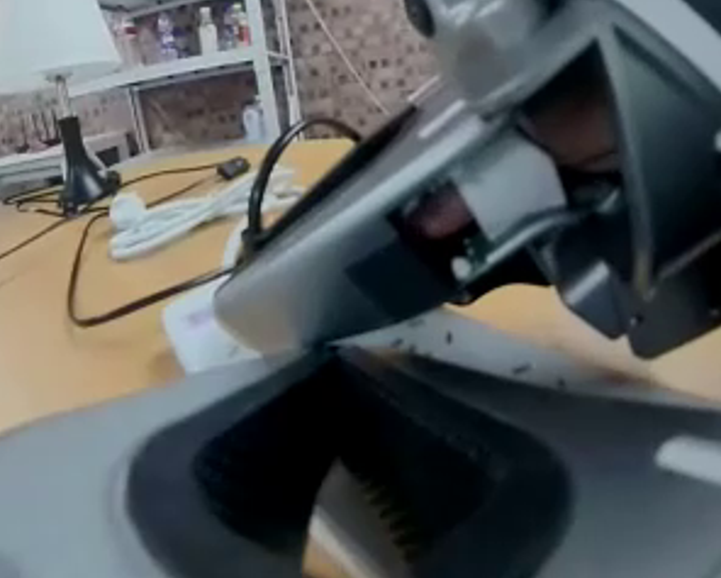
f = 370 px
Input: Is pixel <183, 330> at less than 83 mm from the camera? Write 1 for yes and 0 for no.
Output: 0
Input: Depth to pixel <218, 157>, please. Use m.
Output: 0.636
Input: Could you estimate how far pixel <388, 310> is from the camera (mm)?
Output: 110
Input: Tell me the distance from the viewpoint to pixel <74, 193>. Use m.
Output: 0.429
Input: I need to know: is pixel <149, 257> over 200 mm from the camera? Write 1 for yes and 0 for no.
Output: 1
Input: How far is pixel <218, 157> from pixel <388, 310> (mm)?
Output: 647
